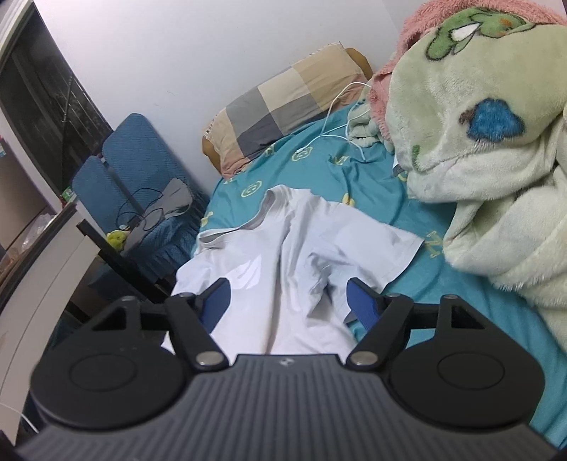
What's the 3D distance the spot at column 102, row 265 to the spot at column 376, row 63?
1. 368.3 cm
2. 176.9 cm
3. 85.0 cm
2. 176.9 cm
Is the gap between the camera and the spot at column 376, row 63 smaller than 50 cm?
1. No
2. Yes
1. No
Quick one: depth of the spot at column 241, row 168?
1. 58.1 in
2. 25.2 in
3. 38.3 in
3. 38.3 in
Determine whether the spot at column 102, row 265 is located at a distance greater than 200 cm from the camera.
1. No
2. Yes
1. No
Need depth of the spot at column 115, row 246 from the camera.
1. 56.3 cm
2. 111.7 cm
2. 111.7 cm
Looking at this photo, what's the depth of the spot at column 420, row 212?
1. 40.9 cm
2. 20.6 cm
1. 40.9 cm
